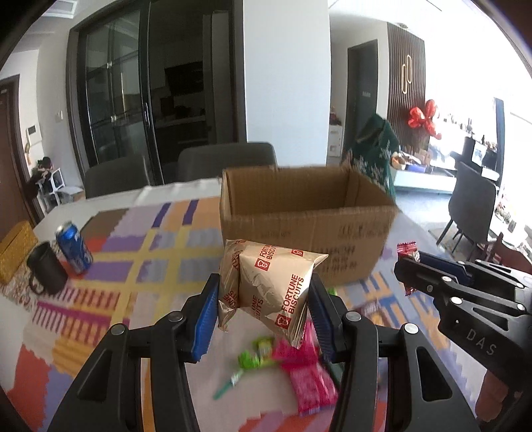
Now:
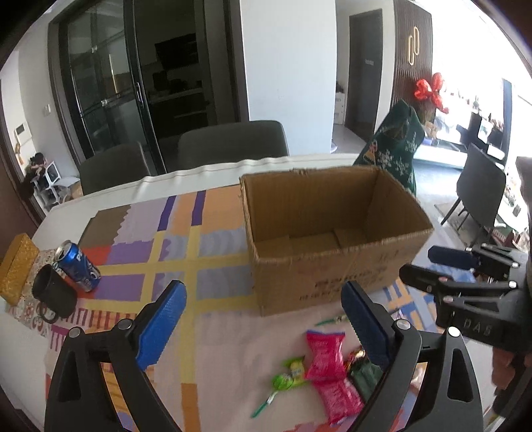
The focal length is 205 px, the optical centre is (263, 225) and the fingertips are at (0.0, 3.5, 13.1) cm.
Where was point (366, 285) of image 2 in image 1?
[338, 270]
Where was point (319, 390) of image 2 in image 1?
[288, 373]
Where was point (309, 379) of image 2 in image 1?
[277, 359]
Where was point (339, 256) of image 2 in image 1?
[298, 222]
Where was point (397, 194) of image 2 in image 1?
[367, 187]
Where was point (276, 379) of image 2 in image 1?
[241, 353]
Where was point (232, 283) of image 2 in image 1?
[211, 269]
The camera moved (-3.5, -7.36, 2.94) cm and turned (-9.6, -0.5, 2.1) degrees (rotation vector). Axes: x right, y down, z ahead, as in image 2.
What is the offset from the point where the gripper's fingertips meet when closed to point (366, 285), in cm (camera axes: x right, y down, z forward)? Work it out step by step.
In image 1: (338, 270)
Lens distortion: too large to triangulate
Depth by eye ≈ 26.2 cm
Right of the camera ≈ 15.0 cm
Down from the camera ≈ 8.6 cm
Offset = (right, down, depth) - fingertips = (15.0, 8.6, 26.2) - (0.0, 3.5, 13.1) = (15.0, 5.1, 13.1) cm
Between the fingers? no
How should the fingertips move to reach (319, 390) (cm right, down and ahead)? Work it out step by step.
In image 1: (288, 373)
Lens distortion: too large to triangulate
Depth by eye ≈ 19.4 cm
Right of the camera ≈ 7.2 cm
Down from the camera ≈ 21.3 cm
Offset = (right, down, depth) - fingertips = (7.2, 21.3, 19.4) - (0.0, 3.5, 13.1) = (7.2, 17.8, 6.3) cm
Between the fingers? no
